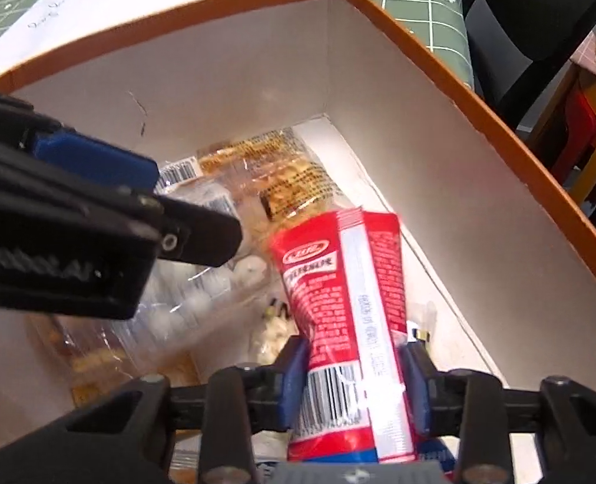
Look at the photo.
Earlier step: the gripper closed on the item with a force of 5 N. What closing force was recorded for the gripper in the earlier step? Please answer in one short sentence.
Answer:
The recorded closing force was 5 N.
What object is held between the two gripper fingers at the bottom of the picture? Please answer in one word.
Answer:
Packet
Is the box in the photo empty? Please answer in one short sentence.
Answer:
No, the box contains several packaged items.
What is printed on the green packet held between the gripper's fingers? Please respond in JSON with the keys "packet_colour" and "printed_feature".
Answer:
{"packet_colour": "red and white, not green", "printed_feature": "a barcode and small text"}
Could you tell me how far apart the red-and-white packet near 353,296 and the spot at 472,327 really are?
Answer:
107 millimeters
